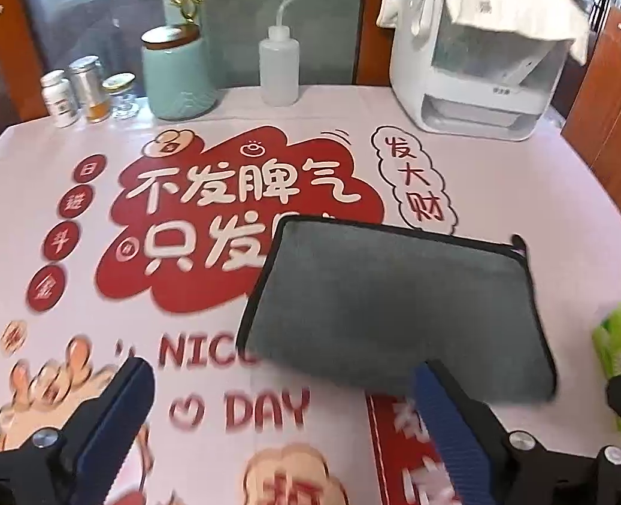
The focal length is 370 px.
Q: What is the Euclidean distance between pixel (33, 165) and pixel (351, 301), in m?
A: ~0.528 m.
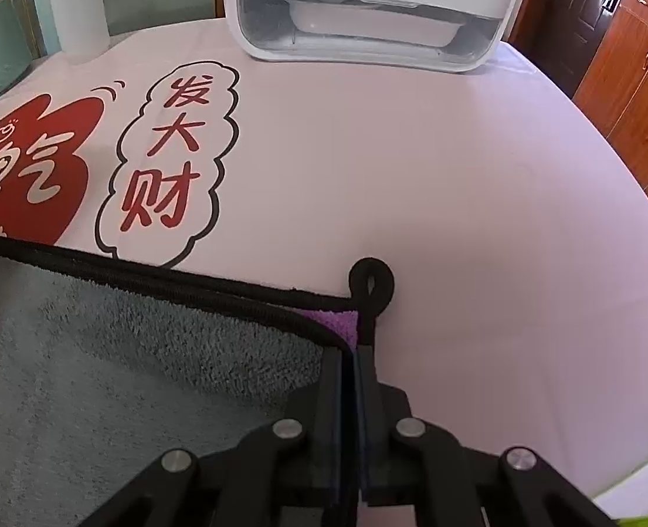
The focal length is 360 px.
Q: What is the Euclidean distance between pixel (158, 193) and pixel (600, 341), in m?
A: ~0.265 m.
